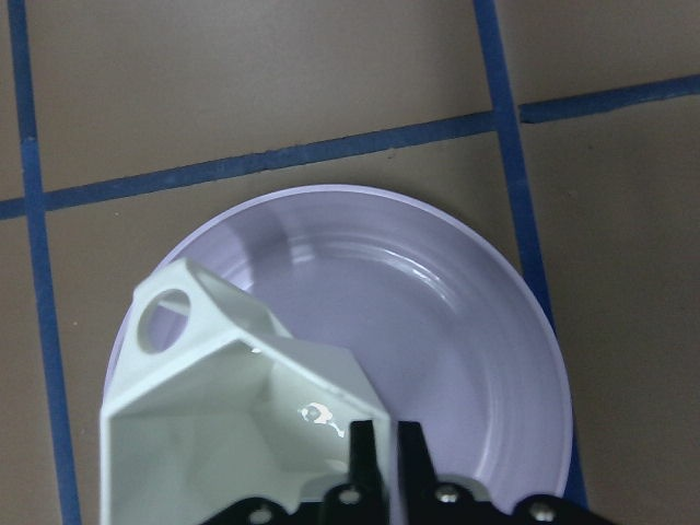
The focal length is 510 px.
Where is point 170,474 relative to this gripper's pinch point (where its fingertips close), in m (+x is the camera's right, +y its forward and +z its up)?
(-0.072, 0.004, -0.011)

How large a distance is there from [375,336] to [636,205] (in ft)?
0.441

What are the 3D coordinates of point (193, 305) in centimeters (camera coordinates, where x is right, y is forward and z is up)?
(-5.5, 17.3, -1.5)

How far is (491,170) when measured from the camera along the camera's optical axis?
0.239 m

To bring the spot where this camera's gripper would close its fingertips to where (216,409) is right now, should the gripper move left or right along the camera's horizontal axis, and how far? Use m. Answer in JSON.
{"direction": "left", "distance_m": 0.063}

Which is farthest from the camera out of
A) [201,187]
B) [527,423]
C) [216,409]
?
[201,187]

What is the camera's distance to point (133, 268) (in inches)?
9.95

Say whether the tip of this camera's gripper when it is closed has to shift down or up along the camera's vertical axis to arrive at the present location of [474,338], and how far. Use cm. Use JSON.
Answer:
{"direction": "up", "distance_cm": 2.4}

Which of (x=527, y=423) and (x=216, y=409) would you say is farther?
(x=527, y=423)

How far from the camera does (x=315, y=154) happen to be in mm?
247

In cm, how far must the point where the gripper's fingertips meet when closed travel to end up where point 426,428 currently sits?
7.7

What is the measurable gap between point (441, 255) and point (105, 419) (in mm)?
146

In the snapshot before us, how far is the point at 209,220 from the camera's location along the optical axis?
23.5 centimetres

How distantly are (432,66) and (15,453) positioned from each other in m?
0.283

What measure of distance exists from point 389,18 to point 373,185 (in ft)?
0.271

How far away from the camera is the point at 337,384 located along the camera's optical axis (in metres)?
0.160

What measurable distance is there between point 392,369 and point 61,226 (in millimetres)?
181

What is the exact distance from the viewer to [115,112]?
25.7 cm

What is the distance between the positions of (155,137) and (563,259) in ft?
0.681

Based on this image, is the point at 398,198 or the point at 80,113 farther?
the point at 80,113

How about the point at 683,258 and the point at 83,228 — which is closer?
the point at 683,258

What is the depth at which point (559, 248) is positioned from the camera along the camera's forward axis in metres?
0.235

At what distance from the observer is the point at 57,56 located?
10.31 inches

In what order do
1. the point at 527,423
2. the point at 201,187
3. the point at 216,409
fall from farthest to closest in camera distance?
the point at 201,187 > the point at 527,423 > the point at 216,409

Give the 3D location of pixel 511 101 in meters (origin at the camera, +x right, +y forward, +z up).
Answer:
(0.074, 0.240, 0.076)

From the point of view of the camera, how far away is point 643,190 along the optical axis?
0.233 metres

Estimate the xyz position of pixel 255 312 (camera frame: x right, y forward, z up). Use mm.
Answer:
(-36, 185, -18)
